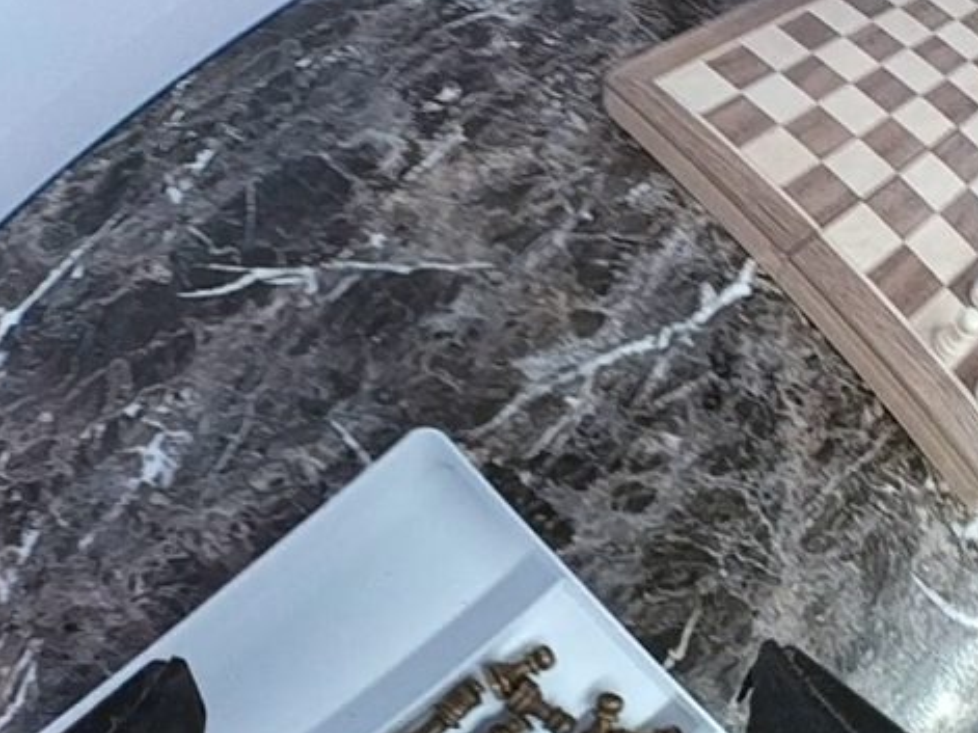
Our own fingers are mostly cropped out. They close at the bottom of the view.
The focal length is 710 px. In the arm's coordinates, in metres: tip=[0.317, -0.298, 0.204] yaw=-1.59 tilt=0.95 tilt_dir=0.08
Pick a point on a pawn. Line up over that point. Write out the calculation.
Pawn: at (954, 341)
Where the gripper would land: (537, 698)
Offset right in the picture ≈ 0.196 m
Offset up in the picture ≈ 0.124 m
Picture right, in the arm's axes = (cos(yaw), sin(yaw)) = (cos(-1.59), sin(-1.59)) = (-0.019, -1.000)
Picture up, in the arm's axes = (-sin(yaw), cos(yaw)) = (1.000, -0.019)
Move = offset right × picture right + offset up × picture up = 0.196 × (-0.019, -1.000) + 0.124 × (1.000, -0.019) = (0.120, -0.198) m
New position = tip + move = (0.317, -0.298) + (0.120, -0.198) = (0.437, -0.496) m
Distance to move = √(0.120² + (-0.198)²) = 0.232 m
Lined up before the move (within 0.02 m)? 0.232 ≥ 0.02, so no
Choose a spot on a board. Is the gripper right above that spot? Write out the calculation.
Board: at (871, 123)
Where the gripper would land: (537, 698)
Offset right in the picture ≈ 0.197 m
Offset up in the picture ≈ 0.253 m
Picture right, in the arm's axes = (cos(yaw), sin(yaw)) = (cos(-1.59), sin(-1.59)) = (-0.019, -1.000)
Picture up, in the arm's axes = (-sin(yaw), cos(yaw)) = (1.000, -0.019)
Move = offset right × picture right + offset up × picture up = 0.197 × (-0.019, -1.000) + 0.253 × (1.000, -0.019) = (0.249, -0.202) m
New position = tip + move = (0.317, -0.298) + (0.249, -0.202) = (0.566, -0.500) m
Distance to move = √(0.249² + (-0.202)²) = 0.321 m
Lined up (within 0.02 m)? 0.321 ≥ 0.02, so no
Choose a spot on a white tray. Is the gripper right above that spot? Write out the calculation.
White tray: at (414, 580)
Where the gripper would land: (537, 698)
Offset right in the picture ≈ -0.049 m
Offset up in the picture ≈ 0.051 m
Picture right, in the arm's axes = (cos(yaw), sin(yaw)) = (cos(-1.59), sin(-1.59)) = (-0.019, -1.000)
Picture up, in the arm's axes = (-sin(yaw), cos(yaw)) = (1.000, -0.019)
Move = offset right × picture right + offset up × picture up = -0.049 × (-0.019, -1.000) + 0.051 × (1.000, -0.019) = (0.052, 0.048) m
New position = tip + move = (0.317, -0.298) + (0.052, 0.048) = (0.369, -0.250) m
Distance to move = √(0.052² + 0.048²) = 0.071 m
Lined up (within 0.02 m)? 0.071 ≥ 0.02, so no
